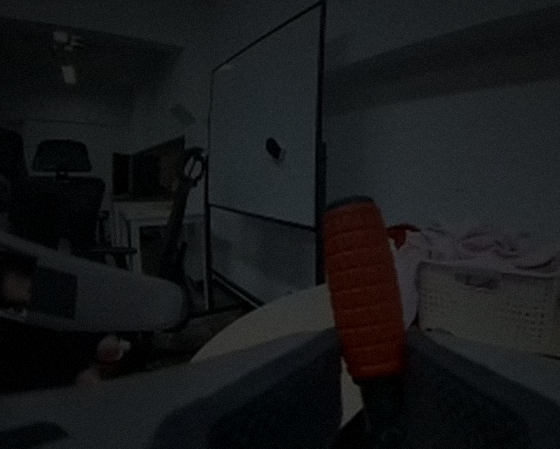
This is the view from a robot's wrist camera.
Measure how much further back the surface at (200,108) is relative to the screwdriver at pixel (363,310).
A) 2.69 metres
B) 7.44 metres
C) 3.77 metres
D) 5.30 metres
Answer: A
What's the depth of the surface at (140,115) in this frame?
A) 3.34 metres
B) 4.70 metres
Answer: B
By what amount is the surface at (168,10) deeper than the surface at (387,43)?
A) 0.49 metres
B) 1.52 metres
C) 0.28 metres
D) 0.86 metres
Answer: B
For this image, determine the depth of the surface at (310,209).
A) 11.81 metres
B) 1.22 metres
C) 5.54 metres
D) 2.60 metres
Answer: B
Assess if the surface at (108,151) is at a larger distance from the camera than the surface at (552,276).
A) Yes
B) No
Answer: A
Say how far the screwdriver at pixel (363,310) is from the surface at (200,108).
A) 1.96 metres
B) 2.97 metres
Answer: B
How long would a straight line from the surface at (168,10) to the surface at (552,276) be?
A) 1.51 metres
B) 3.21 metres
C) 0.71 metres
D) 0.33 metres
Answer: B
